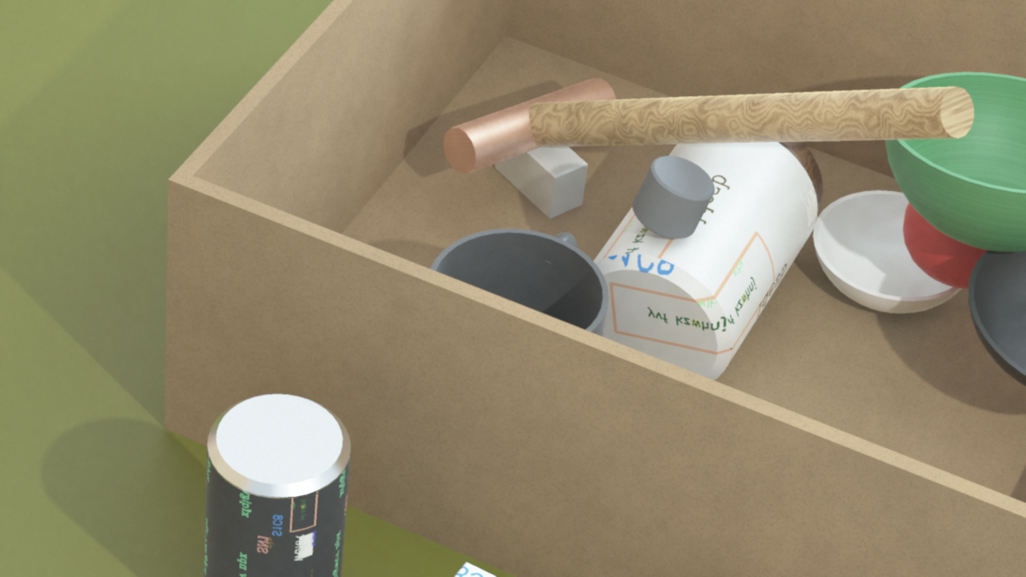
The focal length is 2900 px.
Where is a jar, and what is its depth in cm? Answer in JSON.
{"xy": [717, 264], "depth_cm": 150.5}
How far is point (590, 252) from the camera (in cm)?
162.8
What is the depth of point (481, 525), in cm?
143.6
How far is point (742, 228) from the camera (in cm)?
152.8
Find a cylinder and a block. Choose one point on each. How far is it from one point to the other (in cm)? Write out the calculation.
Cylinder: pixel (673, 197), depth ≈ 148.2 cm
Block: pixel (548, 178), depth ≈ 162.9 cm
Offset across the image ≈ 6.4 cm
Depth offset = 162.9 − 148.2 = 14.7 cm
Straight-line distance = √(offset across the image² + depth offset²) = √(6.4² + 14.7²) = 16.0 cm
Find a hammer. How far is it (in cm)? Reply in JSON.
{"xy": [706, 120], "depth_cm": 151.4}
